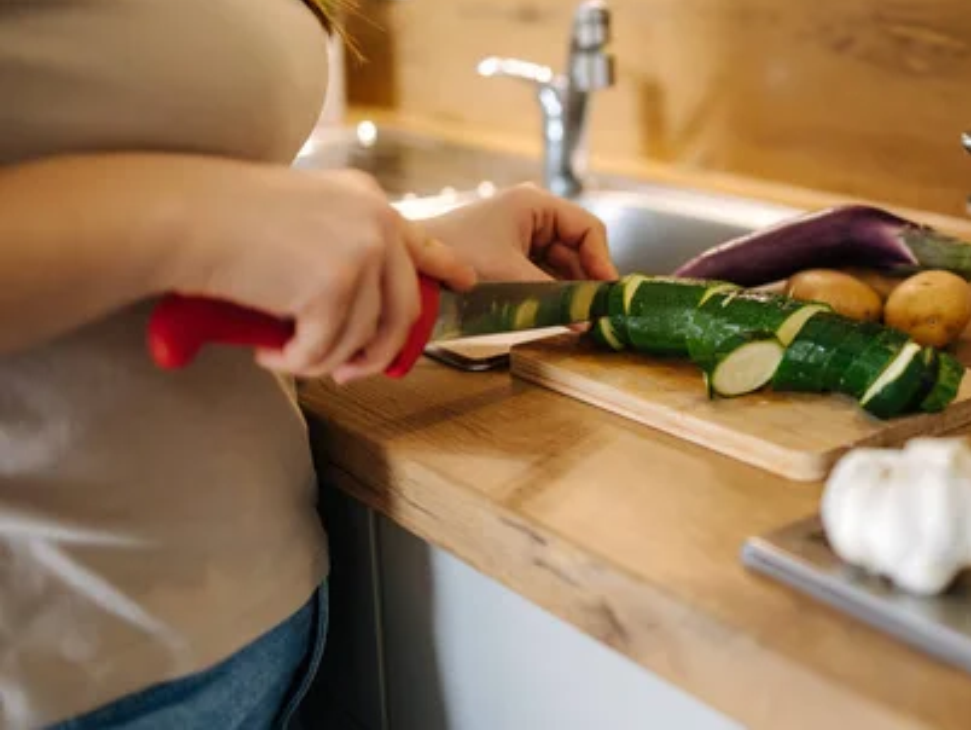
I'm trying to figure out if the eggplant or the knife is closer to the camera. Which?

It's the knife.

